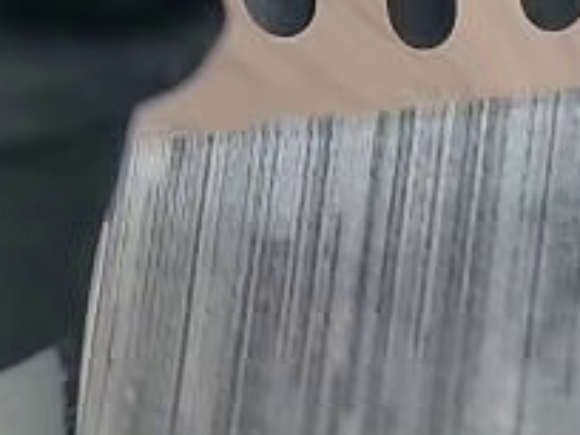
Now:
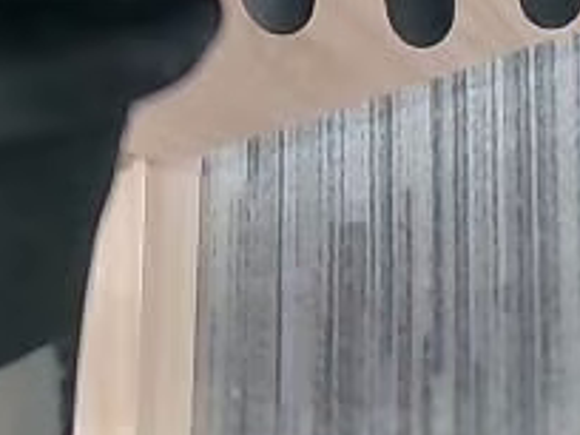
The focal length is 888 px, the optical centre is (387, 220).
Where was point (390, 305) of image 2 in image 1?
[307, 336]
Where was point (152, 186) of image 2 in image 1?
hidden
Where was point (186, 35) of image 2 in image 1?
on the gripper
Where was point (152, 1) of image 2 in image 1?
on the gripper
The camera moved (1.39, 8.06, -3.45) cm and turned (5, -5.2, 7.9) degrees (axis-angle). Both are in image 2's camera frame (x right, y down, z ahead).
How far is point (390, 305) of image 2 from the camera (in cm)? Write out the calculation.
Match in image 1: (307, 336)
Lens distortion: small
With the camera's turn undone = (307, 336) rotated by (-5, 5.2, -7.9) degrees = (409, 420)
Shift in y = 420 - 305 = 115 px
Pixels from centre = 420 - 220 = 200 px
Depth = (focal length * move down - pixels from centre * move ahead) / shift = (888 * 8.06 - 200 * (-3.45)) / 115 = (7157.28 - (-690)) / 115 = 7847.28 / 115 = 68.2 cm
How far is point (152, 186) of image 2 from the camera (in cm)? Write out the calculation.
Match in image 1: hidden, so can't triangulate
Depth by eye ~ 69.4 cm
